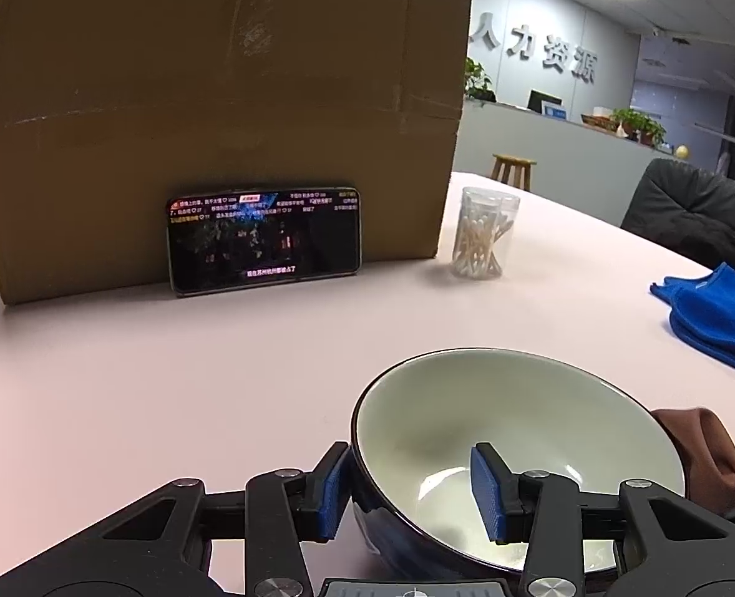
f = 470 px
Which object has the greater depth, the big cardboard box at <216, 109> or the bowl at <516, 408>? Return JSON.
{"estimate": "big cardboard box"}
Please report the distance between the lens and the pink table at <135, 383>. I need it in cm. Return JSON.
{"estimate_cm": 23.6}
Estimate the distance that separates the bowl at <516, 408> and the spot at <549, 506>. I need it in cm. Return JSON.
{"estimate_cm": 9.9}
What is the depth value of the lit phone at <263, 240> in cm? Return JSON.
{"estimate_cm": 36.6}
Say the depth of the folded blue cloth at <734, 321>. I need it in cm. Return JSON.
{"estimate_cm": 34.4}
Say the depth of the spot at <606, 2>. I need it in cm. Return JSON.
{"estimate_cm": 390.8}
